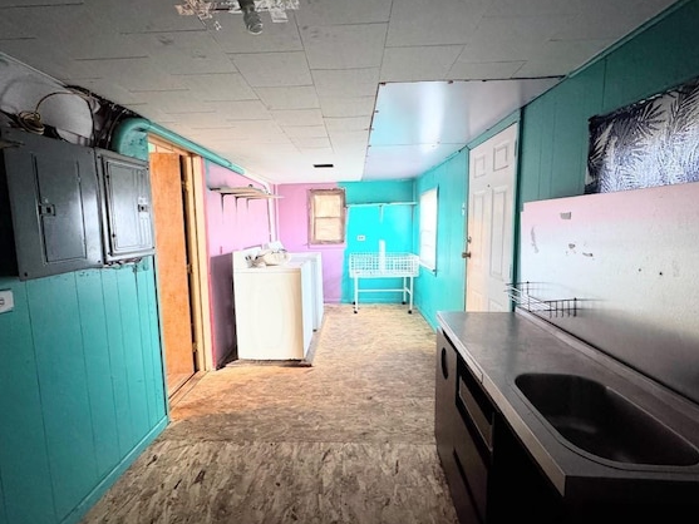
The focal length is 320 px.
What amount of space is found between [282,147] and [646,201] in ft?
8.36

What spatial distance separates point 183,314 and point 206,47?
2.49m

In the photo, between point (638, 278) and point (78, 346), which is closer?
point (638, 278)

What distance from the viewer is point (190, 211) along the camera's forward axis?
2885 millimetres

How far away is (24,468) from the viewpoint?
50.8 inches

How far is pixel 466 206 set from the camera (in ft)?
10.3

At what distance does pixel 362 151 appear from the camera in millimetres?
3138

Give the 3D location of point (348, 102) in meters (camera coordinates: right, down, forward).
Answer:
(-0.01, -0.95, 1.84)

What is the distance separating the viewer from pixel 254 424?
7.54ft

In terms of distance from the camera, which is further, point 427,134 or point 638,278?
point 427,134

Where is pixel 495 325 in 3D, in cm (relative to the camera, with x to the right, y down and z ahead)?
(79, 34, 174)

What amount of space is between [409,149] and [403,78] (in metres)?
1.71

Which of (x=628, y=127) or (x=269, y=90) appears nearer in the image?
(x=628, y=127)

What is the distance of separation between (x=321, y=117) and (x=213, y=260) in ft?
5.99

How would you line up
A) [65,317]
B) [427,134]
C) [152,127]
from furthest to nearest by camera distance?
1. [427,134]
2. [152,127]
3. [65,317]

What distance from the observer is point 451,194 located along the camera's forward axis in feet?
11.9

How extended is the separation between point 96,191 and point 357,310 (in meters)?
4.09

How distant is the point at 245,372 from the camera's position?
10.2 feet

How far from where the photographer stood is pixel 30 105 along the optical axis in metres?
1.36

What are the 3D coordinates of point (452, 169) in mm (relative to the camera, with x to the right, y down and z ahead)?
(1149, -1040, 3553)

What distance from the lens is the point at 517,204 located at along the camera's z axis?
2.14m

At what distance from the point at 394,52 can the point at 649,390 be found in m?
1.55

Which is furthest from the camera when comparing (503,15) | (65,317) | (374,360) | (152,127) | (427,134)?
(374,360)
